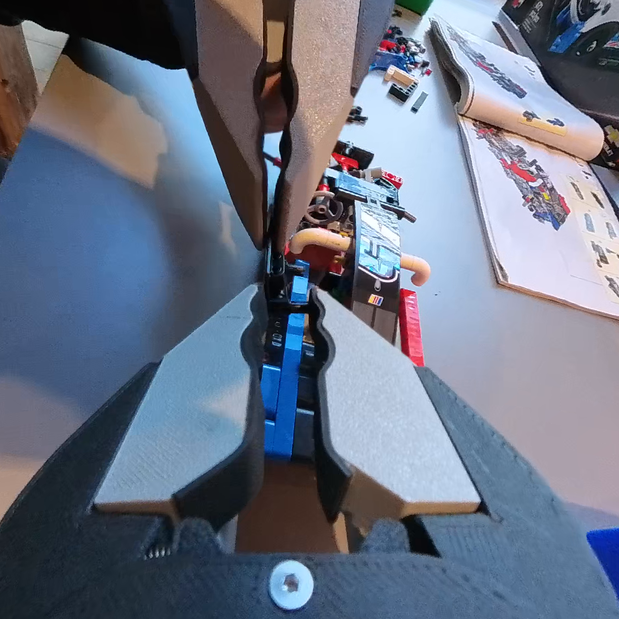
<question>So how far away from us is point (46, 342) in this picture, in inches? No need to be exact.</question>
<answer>7 inches</answer>
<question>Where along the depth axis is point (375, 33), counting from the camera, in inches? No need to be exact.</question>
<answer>6 inches</answer>
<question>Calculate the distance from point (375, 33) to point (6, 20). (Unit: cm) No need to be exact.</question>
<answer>33 centimeters</answer>
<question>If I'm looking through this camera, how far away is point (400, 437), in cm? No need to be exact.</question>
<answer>8 centimeters</answer>
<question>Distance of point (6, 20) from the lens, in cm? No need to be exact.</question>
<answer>30 centimeters</answer>
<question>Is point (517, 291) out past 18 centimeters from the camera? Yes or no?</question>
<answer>Yes</answer>
